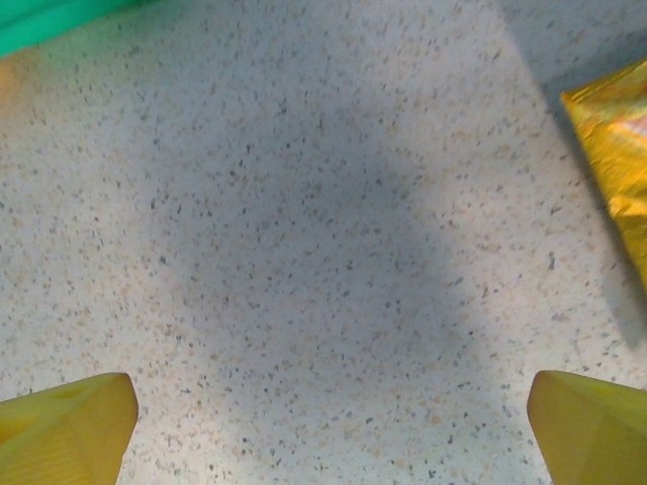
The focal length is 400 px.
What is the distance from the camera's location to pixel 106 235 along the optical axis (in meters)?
0.217

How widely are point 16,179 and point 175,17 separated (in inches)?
5.30

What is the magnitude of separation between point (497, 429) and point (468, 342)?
0.129 ft

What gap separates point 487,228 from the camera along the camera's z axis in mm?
186

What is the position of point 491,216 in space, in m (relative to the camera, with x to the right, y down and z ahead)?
(0.079, -0.014, 0.187)

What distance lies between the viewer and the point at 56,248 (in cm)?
22.1

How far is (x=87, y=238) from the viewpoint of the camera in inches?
8.62

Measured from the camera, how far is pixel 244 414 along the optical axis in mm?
191

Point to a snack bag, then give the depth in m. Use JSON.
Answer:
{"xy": [617, 152], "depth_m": 0.161}

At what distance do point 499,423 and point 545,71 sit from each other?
0.554 ft

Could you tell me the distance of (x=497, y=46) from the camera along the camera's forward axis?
7.84 inches

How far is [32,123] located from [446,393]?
0.277m

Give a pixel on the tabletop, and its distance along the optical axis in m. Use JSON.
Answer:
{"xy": [302, 253], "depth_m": 0.198}

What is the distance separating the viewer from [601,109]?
0.161m

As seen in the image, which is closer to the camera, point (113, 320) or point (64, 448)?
point (64, 448)

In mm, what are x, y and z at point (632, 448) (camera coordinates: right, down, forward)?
(50, 33, 64)

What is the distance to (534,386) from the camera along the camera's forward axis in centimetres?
9.2

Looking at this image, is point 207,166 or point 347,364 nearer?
point 347,364

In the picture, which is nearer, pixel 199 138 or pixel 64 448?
pixel 64 448
